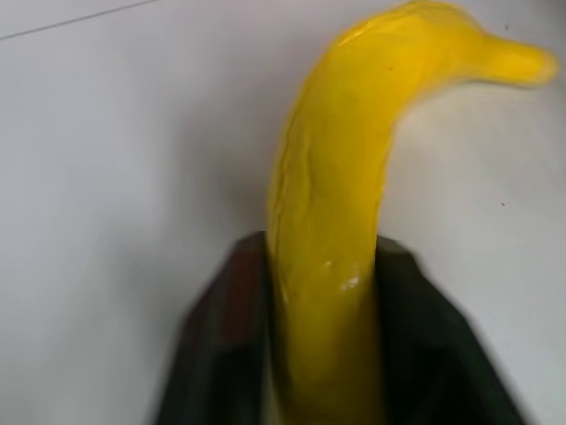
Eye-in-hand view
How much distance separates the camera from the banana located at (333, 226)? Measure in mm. 67 mm
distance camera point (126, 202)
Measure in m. 0.110 m
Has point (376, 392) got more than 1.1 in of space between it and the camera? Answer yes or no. Yes
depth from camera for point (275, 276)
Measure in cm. 6.9 cm
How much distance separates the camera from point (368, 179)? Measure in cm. 7.3 cm
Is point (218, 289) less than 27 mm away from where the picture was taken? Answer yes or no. No
